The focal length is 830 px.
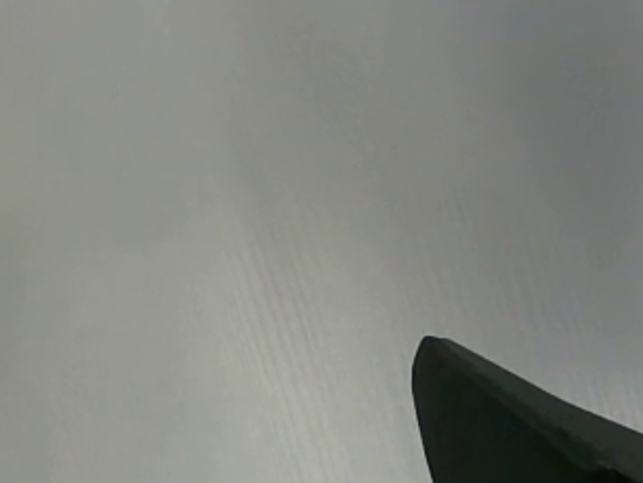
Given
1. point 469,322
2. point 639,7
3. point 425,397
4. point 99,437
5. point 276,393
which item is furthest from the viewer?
point 99,437

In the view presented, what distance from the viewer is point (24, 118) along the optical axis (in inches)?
14.86

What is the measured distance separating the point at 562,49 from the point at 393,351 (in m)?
0.13

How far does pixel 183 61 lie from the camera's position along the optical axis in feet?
1.16

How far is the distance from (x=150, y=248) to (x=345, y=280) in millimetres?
90

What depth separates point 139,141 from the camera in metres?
0.36

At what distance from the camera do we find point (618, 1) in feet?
1.02

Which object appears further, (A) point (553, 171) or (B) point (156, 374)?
(B) point (156, 374)

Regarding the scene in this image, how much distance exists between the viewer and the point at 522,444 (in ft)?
0.35

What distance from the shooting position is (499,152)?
32.6 centimetres

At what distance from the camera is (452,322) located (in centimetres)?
33.8

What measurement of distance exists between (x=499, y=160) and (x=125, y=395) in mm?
197

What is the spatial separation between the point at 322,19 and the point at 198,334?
14.6 centimetres

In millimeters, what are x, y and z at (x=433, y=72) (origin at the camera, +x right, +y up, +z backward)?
(42, 65, -329)

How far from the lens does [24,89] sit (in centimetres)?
37.6

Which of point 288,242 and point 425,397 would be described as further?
point 288,242

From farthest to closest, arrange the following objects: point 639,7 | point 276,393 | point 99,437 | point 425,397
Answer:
point 99,437 > point 276,393 > point 639,7 > point 425,397

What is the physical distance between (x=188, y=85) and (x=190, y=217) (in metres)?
0.06

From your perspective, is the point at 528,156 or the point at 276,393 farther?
the point at 276,393

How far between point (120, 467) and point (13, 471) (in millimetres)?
64

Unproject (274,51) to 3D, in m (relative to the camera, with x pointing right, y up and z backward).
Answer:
(-0.020, 0.079, -0.344)

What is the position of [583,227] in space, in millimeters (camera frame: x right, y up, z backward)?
(95, 5, -322)

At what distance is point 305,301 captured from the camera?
35.2 centimetres
